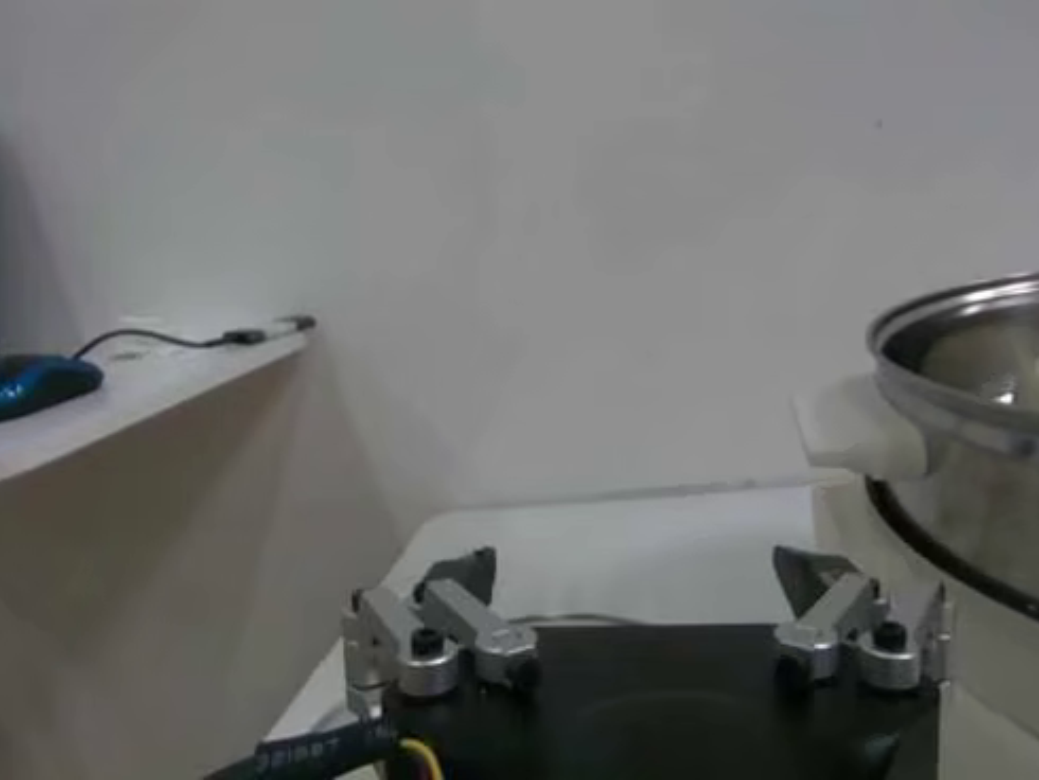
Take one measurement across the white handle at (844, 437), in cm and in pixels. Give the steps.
Physical size ≈ 4.2 cm
Edge pixels: (803, 449), (906, 421)
Size in the image = √((906 - 803)² + (449 - 421)²) = 107 px
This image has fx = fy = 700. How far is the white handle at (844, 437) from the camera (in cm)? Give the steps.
Depth = focal length × physical size / size in the image = 700 × 4.2 / 107 = 27.5 cm
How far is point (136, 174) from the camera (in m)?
0.692
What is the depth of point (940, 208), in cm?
58.9
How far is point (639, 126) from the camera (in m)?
0.607
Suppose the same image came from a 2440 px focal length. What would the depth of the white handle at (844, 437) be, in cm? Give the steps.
Depth = focal length × physical size / size in the image = 2440 × 4.2 / 107 = 95.8 cm
